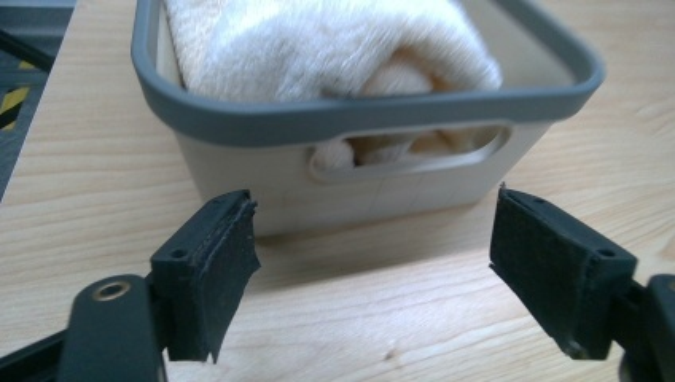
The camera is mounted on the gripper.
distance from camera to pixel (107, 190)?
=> 7.2 inches.
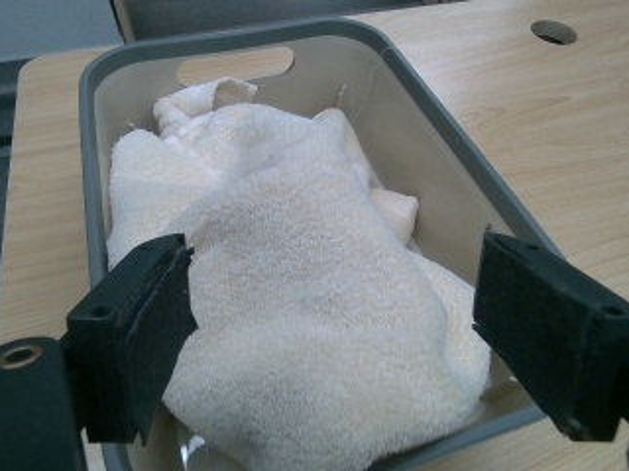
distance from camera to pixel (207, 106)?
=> 11.1 inches.
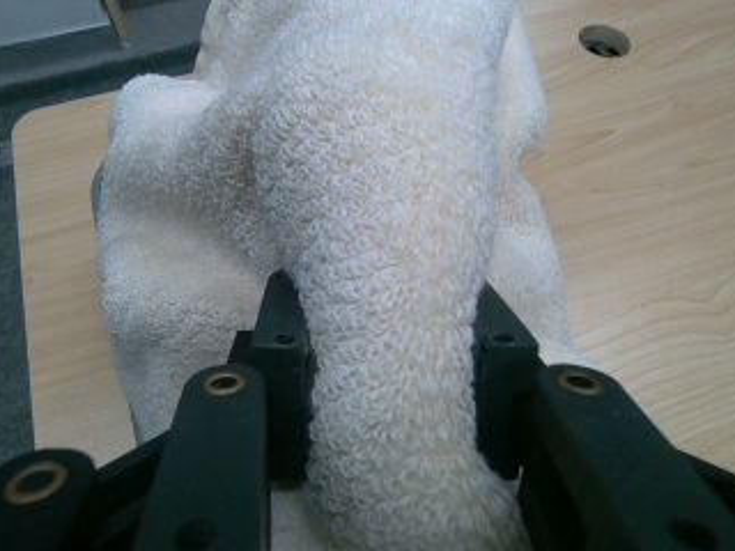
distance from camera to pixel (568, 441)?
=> 2.6 inches.
